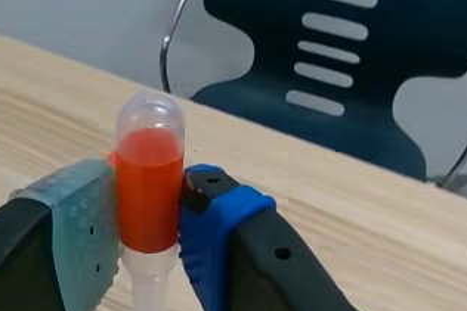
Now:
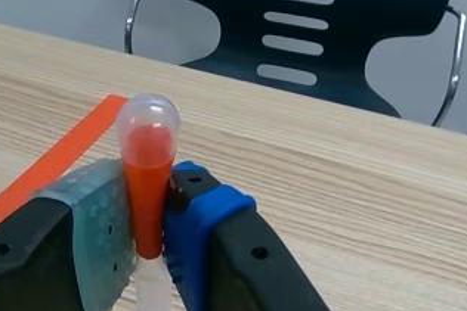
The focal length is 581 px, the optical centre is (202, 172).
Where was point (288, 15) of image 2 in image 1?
[322, 46]
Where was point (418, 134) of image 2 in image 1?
[424, 195]
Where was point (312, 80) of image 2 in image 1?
[340, 111]
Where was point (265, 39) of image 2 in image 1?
[297, 66]
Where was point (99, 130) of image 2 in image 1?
hidden
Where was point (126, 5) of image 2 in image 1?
[164, 23]
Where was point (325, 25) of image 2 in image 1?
[357, 59]
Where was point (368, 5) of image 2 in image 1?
[401, 43]
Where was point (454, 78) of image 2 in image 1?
out of view
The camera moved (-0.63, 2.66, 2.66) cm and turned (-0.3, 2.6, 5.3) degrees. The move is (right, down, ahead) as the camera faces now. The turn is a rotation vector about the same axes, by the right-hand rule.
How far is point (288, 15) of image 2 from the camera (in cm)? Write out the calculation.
Same point in image 1: (322, 46)
Lens distortion: small
Without the rotation = (322, 46) rotated by (0.3, -2.6, -5.3) degrees = (283, 35)
Shift in y = 35 - 15 = 20 px
Pixels from centre = 35 - 172 = -137 px
Depth = (focal length × move down - pixels from centre × move ahead) / shift = (581 × 2.66 - (-137) × 2.66) / 20 = (1545.46 - (-364.42)) / 20 = 1909.88 / 20 = 95.5 cm
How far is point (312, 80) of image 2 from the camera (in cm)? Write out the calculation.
Same point in image 1: (340, 111)
Lens distortion: small
Without the rotation = (340, 111) rotated by (0.3, -2.6, -5.3) degrees = (306, 97)
Shift in y = 97 - 80 = 17 px
Pixels from centre = 97 - 172 = -75 px
Depth = (focal length × move down - pixels from centre × move ahead) / shift = (581 × 2.66 - (-75) × 2.66) / 17 = (1545.46 - (-199.5)) / 17 = 1744.96 / 17 = 102.6 cm
